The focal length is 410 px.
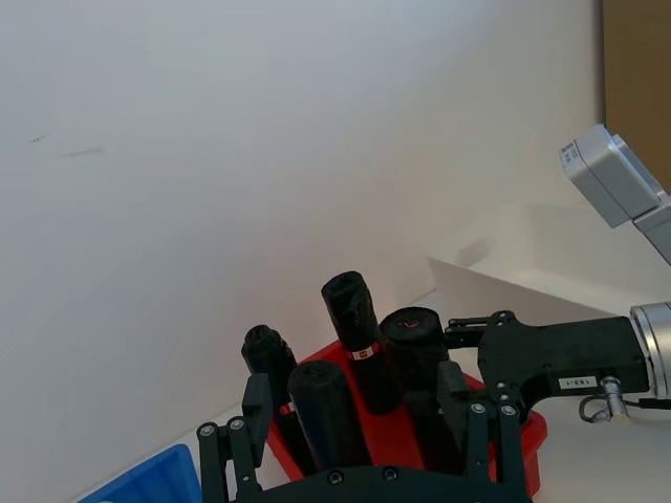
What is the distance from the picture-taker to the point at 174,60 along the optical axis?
43.7 centimetres

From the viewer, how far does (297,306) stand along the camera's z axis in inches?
22.00

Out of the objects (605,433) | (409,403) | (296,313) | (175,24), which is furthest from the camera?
(296,313)

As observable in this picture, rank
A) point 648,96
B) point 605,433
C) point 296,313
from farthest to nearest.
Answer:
point 648,96, point 296,313, point 605,433

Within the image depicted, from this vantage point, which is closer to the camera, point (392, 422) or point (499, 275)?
point (392, 422)

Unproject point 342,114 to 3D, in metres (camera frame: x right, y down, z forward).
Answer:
(0.006, -0.172, 0.542)

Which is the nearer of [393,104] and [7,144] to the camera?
[7,144]

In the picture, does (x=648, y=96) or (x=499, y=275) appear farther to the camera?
(x=648, y=96)

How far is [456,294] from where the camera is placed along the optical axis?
505 millimetres

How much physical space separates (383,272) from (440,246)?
0.330ft

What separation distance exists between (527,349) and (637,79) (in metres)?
0.711

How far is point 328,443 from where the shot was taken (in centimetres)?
28.3

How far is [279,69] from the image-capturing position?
19.40 inches

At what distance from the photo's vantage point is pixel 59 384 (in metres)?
0.434

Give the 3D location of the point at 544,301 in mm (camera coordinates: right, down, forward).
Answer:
(193, 52, 382)

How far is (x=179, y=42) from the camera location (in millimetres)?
436

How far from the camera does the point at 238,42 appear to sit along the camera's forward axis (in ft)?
1.526

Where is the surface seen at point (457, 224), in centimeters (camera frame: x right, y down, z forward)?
(19.7, -3.4, 67.6)

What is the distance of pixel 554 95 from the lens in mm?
737

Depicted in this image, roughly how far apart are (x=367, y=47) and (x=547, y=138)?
0.406 m

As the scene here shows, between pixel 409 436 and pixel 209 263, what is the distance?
294mm

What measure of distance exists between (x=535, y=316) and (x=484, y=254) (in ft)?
0.667

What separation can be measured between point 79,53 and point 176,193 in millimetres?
159
